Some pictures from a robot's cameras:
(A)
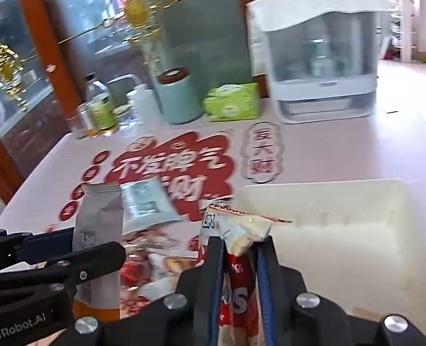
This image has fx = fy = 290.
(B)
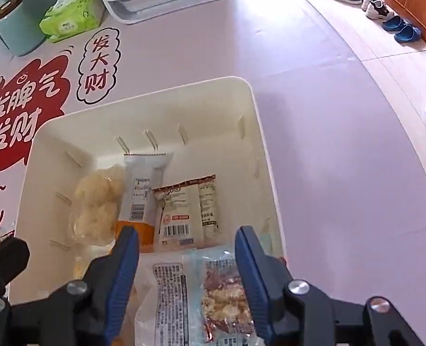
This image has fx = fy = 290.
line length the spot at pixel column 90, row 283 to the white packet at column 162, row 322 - 14.0 centimeters
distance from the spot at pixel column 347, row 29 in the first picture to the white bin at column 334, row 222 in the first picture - 38.7 centimeters
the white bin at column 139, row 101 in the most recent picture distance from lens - 26.8 centimeters
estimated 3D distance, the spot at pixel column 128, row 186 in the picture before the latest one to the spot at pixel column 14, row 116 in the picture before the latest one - 145.1 centimeters
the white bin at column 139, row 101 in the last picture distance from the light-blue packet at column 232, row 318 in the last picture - 21.3 centimeters
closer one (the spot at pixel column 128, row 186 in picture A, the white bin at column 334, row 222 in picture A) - the white bin at column 334, row 222 in picture A
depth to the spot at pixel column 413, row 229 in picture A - 28.4 centimeters
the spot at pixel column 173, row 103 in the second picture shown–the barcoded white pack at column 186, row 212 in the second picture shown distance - 10.8 centimeters
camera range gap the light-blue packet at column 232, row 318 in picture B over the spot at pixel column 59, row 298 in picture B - 10.9 centimeters
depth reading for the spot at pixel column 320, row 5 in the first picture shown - 46.0 centimeters
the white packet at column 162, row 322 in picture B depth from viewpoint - 19.4 centimeters
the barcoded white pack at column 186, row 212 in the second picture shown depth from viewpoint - 27.4 centimeters
